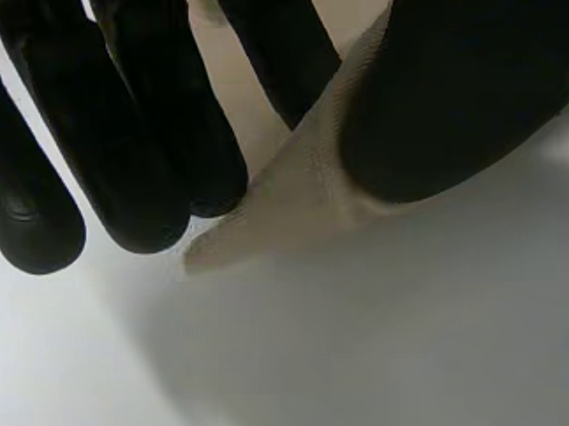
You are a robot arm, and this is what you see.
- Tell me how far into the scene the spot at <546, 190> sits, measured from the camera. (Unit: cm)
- About 13.4 cm from the camera.
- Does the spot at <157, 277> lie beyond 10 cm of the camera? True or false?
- true
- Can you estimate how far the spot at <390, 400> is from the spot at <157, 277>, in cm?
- Around 8.7 cm, point to point.
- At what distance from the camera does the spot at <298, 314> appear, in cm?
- Looks like 15.3 cm.
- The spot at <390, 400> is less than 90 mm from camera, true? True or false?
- false
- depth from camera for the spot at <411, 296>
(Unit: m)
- I'd say 0.138 m.
